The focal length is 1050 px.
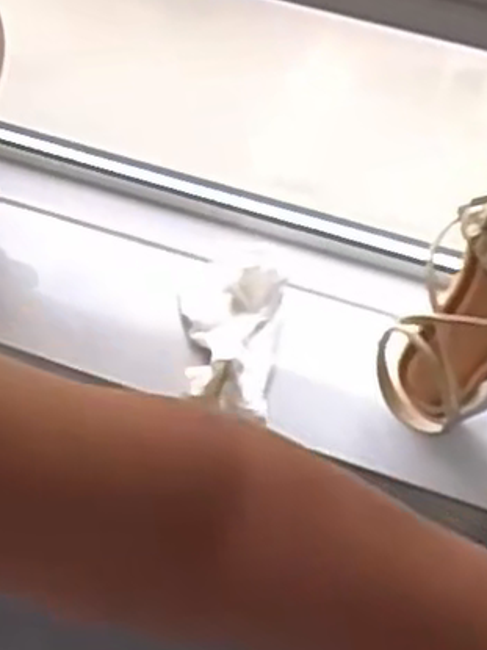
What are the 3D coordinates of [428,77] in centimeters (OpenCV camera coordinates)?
(18.3, -24.6, 104.5)

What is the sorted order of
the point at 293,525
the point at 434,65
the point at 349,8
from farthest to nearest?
the point at 434,65 → the point at 349,8 → the point at 293,525

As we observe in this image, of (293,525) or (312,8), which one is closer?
(293,525)

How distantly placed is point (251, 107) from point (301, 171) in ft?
0.33

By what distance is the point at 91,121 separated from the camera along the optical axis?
1151 millimetres

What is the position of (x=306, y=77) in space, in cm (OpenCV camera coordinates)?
(6.7, -26.1, 109.7)

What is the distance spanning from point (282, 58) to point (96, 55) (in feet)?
0.65

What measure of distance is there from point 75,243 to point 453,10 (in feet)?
1.49

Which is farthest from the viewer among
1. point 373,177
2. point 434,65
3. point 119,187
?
point 373,177

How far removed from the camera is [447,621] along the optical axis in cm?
40.9

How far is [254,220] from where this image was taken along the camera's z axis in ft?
3.02

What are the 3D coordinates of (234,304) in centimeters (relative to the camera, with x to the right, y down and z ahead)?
(-0.8, -1.8, 87.9)

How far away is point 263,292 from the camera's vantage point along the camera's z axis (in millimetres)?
870

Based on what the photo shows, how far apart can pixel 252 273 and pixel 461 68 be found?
0.33m

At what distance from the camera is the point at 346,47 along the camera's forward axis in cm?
104.9

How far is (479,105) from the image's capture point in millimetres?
1051

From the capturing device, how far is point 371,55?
1047 mm

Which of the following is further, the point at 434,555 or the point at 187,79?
the point at 187,79

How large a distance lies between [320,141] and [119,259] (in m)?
0.33

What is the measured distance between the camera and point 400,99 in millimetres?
1085

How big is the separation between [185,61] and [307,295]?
33.2cm

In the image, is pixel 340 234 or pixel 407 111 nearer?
pixel 340 234

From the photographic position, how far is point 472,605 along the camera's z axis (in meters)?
0.41
